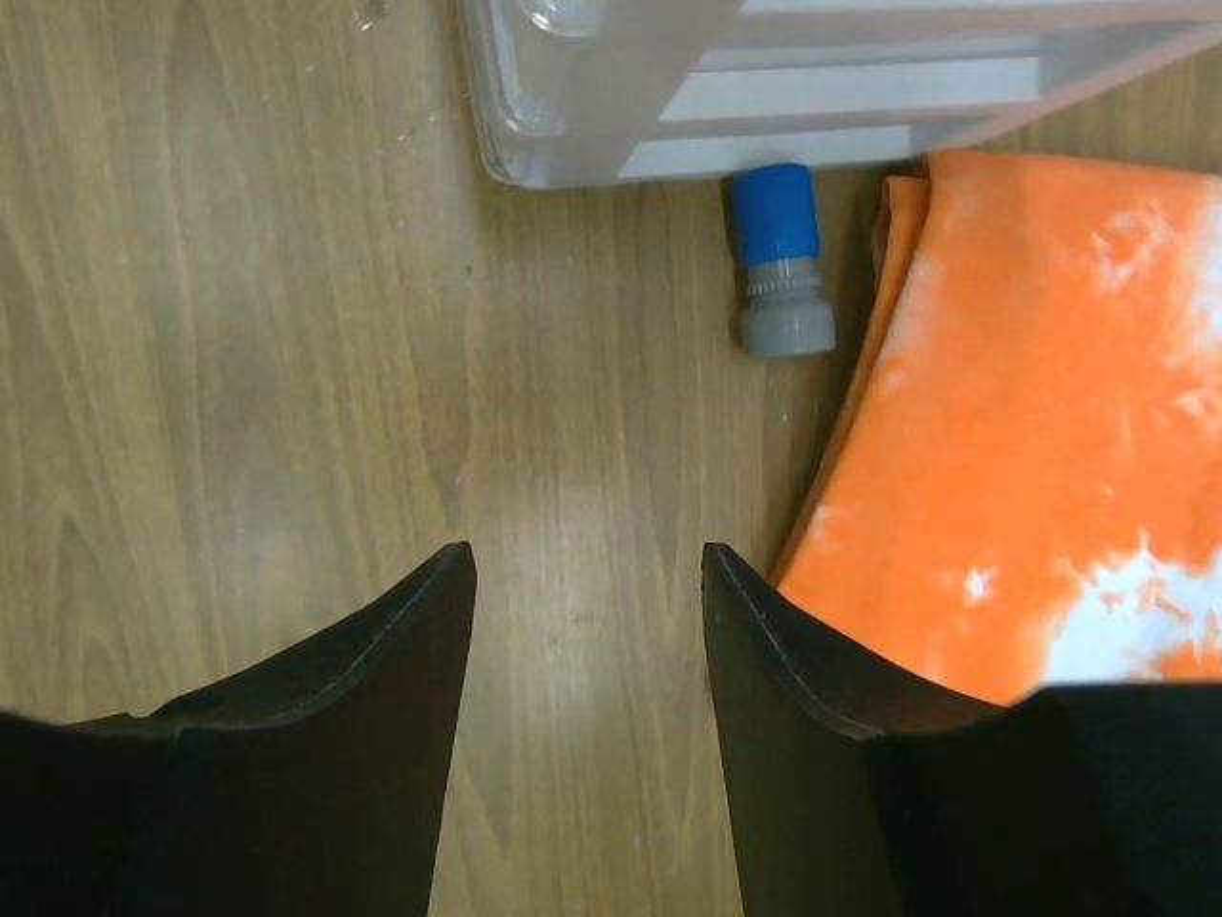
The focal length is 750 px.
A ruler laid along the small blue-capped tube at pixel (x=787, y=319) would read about 6.4 cm.
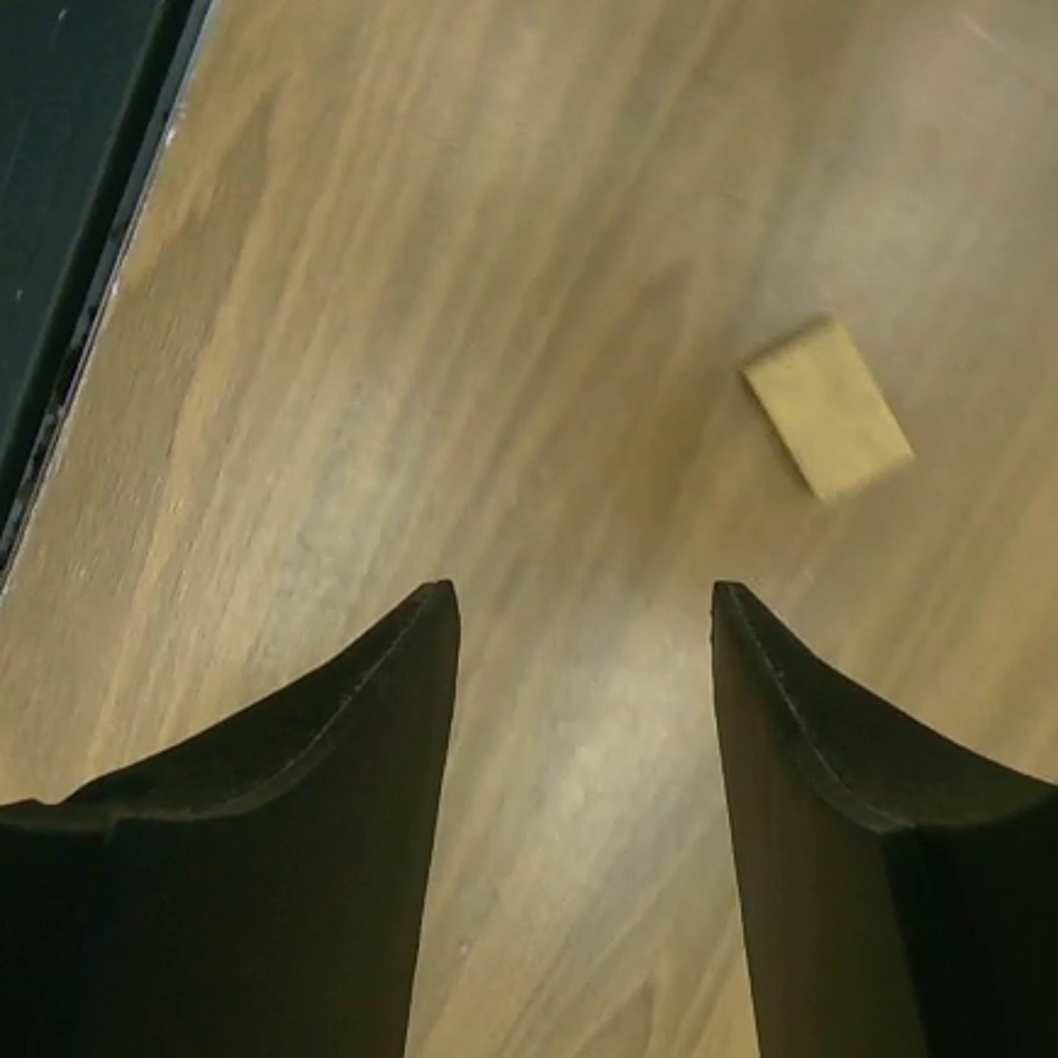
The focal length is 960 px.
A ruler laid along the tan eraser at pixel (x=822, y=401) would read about 3.4 cm.
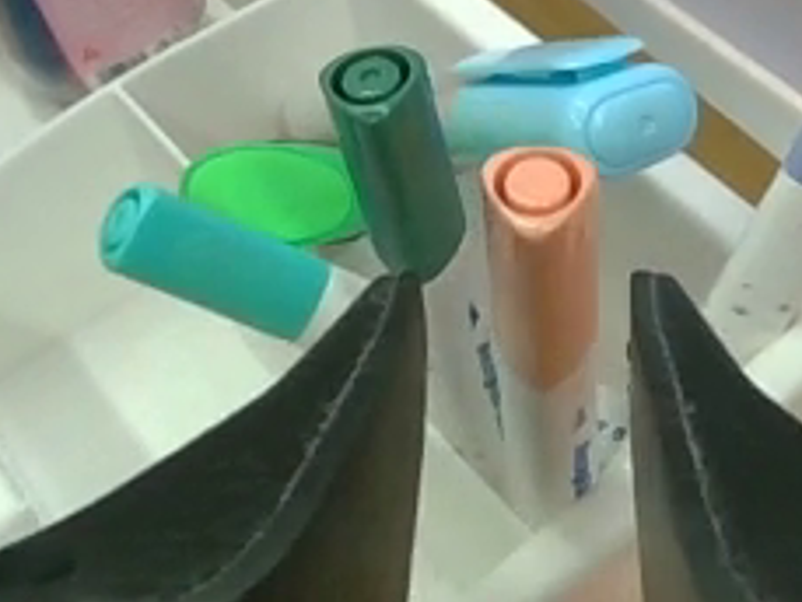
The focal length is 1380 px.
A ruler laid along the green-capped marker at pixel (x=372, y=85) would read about 3.0 cm.
